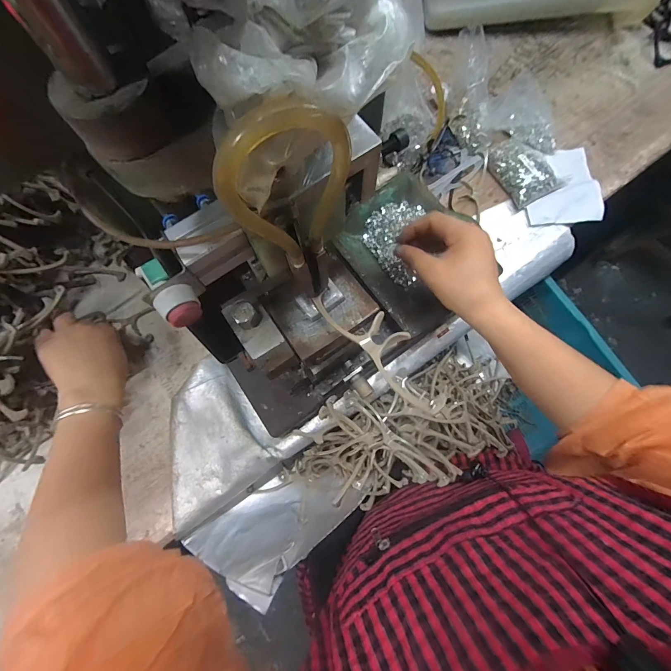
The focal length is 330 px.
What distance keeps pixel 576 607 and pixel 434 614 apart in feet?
0.260

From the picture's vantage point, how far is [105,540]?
0.924 feet

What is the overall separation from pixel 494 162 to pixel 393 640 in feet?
1.977

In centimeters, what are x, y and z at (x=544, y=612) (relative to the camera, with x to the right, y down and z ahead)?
(11.5, 15.3, 18.0)

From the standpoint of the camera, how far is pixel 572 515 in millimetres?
242

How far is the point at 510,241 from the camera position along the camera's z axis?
498 millimetres

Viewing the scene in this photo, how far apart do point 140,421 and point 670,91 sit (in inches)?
40.91

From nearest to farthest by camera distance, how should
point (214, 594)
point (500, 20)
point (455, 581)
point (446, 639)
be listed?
point (446, 639) < point (455, 581) < point (214, 594) < point (500, 20)

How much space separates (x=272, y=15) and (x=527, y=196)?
1.724ft

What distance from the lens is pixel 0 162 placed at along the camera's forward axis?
15.0 cm

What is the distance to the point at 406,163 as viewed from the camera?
51.4 cm

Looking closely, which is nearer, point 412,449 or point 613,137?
point 412,449

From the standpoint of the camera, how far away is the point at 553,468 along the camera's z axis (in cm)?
35.2

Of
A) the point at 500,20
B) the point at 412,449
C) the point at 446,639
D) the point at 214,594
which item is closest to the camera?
the point at 446,639

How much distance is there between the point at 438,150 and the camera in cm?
54.1

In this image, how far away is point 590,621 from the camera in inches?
6.93

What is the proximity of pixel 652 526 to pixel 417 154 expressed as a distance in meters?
0.513

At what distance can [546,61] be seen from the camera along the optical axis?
61.1cm

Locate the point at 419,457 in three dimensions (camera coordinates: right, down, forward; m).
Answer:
(0.097, 0.142, 0.379)

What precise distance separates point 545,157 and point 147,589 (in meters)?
0.725

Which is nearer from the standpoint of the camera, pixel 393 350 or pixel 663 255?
pixel 393 350

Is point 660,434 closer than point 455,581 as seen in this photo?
No

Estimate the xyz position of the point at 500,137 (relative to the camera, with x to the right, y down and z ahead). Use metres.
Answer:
(0.279, -0.335, 0.552)
